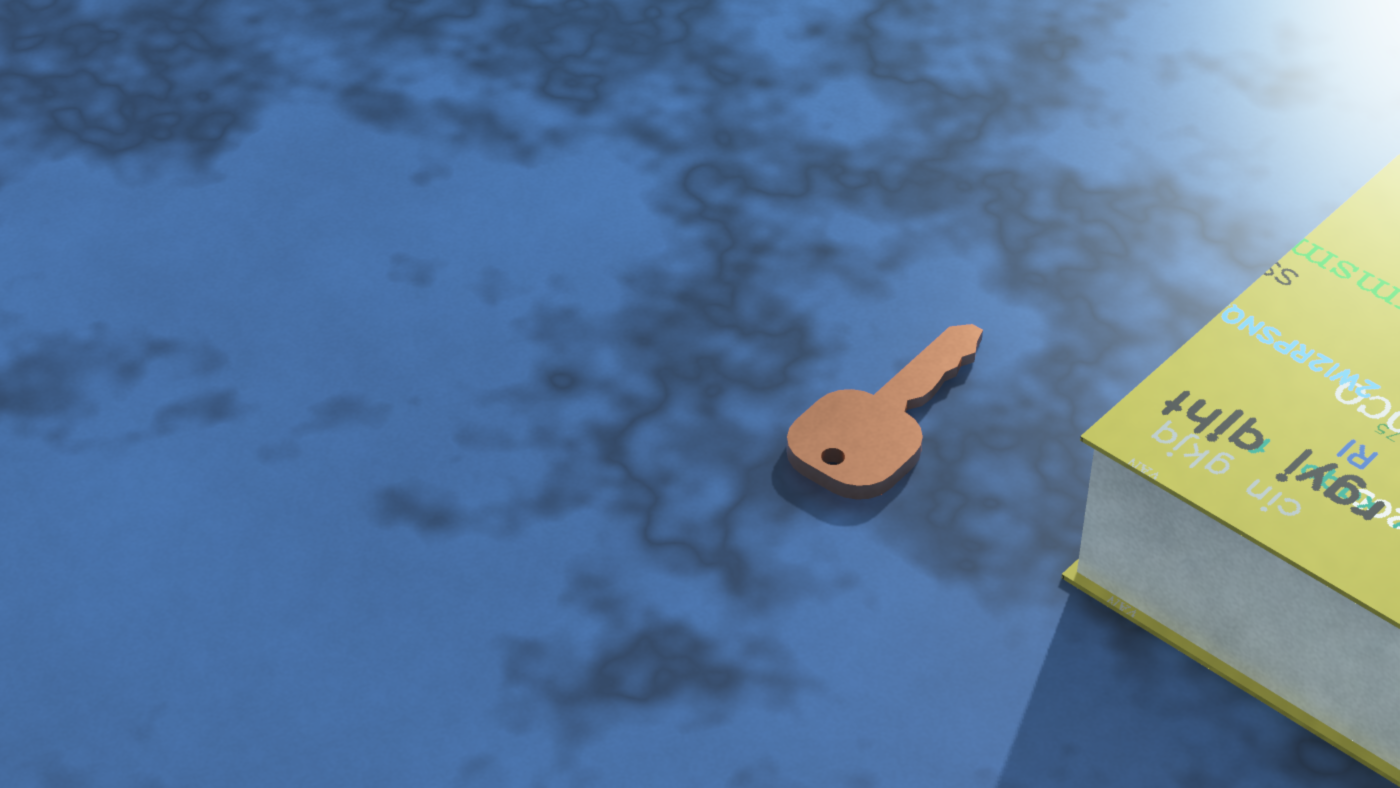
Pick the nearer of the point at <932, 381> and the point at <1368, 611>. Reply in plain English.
From the camera's viewpoint, the closer of the point at <932, 381> and the point at <1368, 611> is the point at <1368, 611>.

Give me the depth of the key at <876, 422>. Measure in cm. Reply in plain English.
The key at <876, 422> appears at a camera distance of 52.6cm.

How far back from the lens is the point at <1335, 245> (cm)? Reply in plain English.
The point at <1335, 245> appears at a camera distance of 51.6cm.

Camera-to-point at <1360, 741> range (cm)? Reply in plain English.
Along the camera's viewing axis, the point at <1360, 741> is 48.0cm out.

